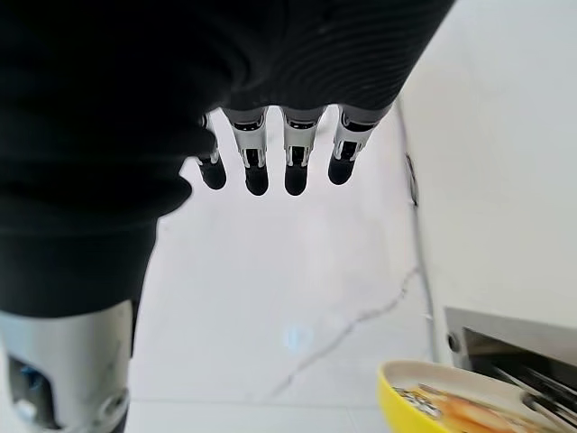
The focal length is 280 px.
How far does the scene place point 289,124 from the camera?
0.14 metres

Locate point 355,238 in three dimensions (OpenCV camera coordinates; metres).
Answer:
(0.165, 0.012, 0.582)

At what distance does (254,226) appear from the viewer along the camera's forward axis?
65.4cm

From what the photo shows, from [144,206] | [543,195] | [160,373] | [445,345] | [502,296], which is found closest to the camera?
[144,206]

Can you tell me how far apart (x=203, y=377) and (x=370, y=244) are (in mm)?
457

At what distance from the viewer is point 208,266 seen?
67.0cm

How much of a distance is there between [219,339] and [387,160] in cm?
52.5

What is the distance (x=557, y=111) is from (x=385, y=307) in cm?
42.3

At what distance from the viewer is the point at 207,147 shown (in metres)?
0.07

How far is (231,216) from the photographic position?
2.214 ft

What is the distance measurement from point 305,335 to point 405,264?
0.24 meters

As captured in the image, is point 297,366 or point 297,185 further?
point 297,366

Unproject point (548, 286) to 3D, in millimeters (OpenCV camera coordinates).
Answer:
(200, 39, 208)

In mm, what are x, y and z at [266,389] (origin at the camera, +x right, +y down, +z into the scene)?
(-17, 318, 585)

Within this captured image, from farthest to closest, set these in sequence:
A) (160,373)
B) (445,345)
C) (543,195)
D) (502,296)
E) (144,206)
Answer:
(160,373)
(445,345)
(502,296)
(543,195)
(144,206)

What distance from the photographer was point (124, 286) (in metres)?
0.06

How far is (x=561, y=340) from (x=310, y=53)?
23.7cm

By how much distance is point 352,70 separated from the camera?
75 millimetres

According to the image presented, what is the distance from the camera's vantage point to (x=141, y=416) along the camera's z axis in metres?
0.65

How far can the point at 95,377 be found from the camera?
0.201 ft

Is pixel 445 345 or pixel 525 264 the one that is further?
pixel 445 345

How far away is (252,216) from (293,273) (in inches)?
6.39

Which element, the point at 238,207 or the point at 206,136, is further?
the point at 238,207
